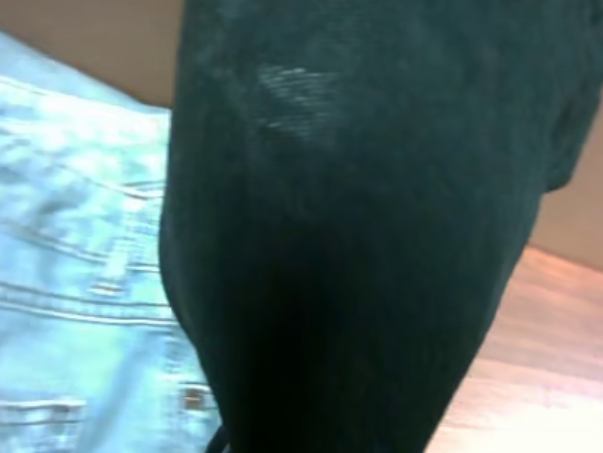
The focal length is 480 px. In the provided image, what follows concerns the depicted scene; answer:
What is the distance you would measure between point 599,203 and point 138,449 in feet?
0.986

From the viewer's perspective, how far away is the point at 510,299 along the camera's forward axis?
36.1cm

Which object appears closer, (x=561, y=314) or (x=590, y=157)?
(x=590, y=157)

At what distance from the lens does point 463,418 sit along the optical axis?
316mm

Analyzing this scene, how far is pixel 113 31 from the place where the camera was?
0.759 feet

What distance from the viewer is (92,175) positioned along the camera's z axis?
22.7cm

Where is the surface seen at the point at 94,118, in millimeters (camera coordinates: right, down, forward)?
(-105, -55, 241)

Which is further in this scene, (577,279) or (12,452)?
(577,279)

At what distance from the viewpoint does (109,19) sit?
0.736 ft

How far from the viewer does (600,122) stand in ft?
0.748

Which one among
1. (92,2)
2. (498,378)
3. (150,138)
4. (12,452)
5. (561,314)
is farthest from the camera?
(561,314)

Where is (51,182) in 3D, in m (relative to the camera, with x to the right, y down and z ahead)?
(-0.114, -0.020, 0.219)

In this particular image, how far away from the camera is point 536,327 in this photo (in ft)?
1.188

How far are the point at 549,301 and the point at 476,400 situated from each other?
0.112 meters

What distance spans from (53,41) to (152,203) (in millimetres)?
103

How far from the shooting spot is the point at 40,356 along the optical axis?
0.202 meters

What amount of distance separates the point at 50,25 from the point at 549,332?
38.9 centimetres

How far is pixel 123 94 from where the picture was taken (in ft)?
0.885

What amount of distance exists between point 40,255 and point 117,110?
8.9cm

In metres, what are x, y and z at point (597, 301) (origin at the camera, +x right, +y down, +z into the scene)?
(0.252, 0.063, 0.395)

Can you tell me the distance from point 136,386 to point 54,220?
3.24 inches

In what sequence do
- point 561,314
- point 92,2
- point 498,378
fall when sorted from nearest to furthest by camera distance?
point 92,2 < point 498,378 < point 561,314

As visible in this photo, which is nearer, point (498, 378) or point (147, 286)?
point (147, 286)
